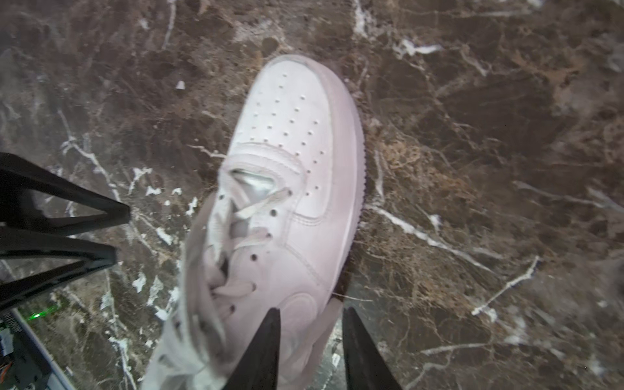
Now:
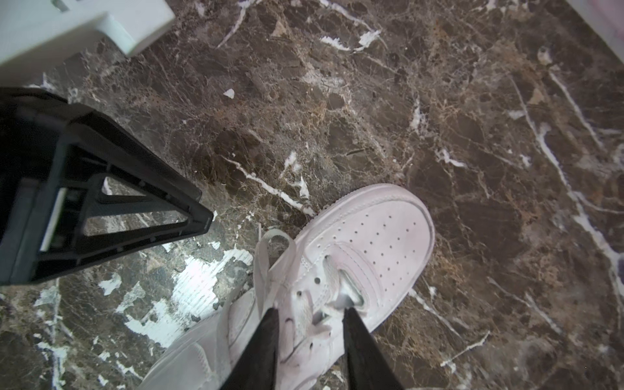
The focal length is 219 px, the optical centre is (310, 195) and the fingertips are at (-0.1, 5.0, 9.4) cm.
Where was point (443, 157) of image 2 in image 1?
[405, 50]
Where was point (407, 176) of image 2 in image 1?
[365, 92]
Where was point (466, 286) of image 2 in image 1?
[483, 202]
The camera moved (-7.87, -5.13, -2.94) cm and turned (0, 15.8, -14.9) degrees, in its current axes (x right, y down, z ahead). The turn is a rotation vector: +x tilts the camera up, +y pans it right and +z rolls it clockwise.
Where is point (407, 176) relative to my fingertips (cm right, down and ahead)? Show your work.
Same point in image 1: (365, 92)
Lens distortion: small
Without the rotation = (365, 92) rotated by (0, -15.8, 14.9) degrees = (327, 106)
Disparity in x = 327 - 407 = -80 px
Pixels from centre = 327 - 310 = 17 px
Depth = (focal length × move right - pixels from centre × move ahead) / disparity = (219 × (-7.87) - 17 × (-2.94)) / (-80) = (-1723.53 - (-49.98)) / (-80) = -1673.55 / (-80) = 20.9 cm
Right of the camera = (x - centre x) × depth / focal length = (407 - 310) × 20.9 / 219 = 9.3 cm
Down from the camera = (y - centre y) × depth / focal length = (176 - 195) × 20.9 / 219 = -1.8 cm
Offset = (right, down, depth) - fingertips = (9.3, -1.8, 20.9) - (-0.1, 5.0, 9.4) = (9.4, -6.8, 11.5) cm
Between the fingers? no
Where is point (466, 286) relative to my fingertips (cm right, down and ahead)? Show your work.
Same point in image 1: (483, 202)
Lens distortion: small
Without the rotation = (483, 202) rotated by (0, -15.8, 14.9) degrees = (395, 232)
Disparity in x = 395 - 466 = -71 px
Pixels from centre = 395 - 310 = 85 px
Depth = (focal length × move right - pixels from centre × move ahead) / disparity = (219 × (-7.87) - 85 × (-2.94)) / (-71) = (-1723.53 - (-249.9)) / (-71) = -1473.63 / (-71) = 20.8 cm
Right of the camera ≈ 14.9 cm
Down from the camera ≈ 8.0 cm
Offset = (right, down, depth) - fingertips = (14.9, 8.0, 20.8) - (-0.1, 5.0, 9.4) = (15.0, 3.0, 11.4) cm
Between the fingers? no
